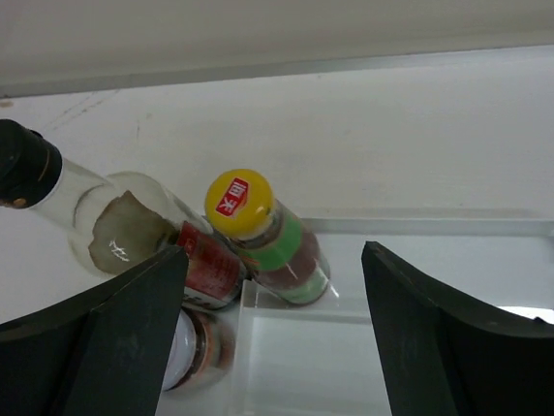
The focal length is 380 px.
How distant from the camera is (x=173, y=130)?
0.455 m

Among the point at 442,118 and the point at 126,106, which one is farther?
the point at 126,106

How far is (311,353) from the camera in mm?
324

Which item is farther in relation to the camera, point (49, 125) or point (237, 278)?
point (49, 125)

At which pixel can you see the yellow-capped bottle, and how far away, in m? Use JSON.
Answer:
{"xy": [265, 227], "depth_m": 0.180}

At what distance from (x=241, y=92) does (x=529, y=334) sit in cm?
43.1

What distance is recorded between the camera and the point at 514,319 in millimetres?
73

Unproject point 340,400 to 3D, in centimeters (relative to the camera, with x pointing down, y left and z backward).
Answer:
(15.5, -5.1, -30.6)

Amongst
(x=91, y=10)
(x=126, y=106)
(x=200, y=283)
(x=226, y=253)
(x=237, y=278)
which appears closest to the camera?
(x=200, y=283)

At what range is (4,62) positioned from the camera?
538 millimetres

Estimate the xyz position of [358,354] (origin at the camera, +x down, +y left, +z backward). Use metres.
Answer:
(0.122, -0.068, -0.316)

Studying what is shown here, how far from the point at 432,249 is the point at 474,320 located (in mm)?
277

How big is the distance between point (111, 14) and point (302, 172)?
28.2cm

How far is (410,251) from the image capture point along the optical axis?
33.5cm

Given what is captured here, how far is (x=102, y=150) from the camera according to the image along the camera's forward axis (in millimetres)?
470

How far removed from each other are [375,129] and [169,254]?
310 mm

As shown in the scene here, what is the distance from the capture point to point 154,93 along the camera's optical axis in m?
0.484

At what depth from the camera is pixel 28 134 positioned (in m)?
0.149
